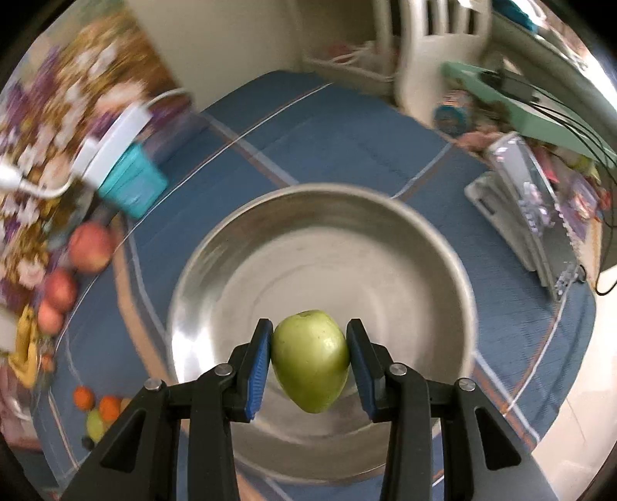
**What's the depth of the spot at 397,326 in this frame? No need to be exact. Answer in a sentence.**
It's about 0.17m away.

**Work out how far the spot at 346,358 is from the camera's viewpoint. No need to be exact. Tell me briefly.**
About 0.10m.

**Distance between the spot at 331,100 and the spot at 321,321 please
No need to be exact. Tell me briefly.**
About 0.33m apart.

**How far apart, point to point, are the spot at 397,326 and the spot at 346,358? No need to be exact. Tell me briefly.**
approx 0.09m

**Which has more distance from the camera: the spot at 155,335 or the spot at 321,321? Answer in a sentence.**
The farther one is the spot at 155,335.

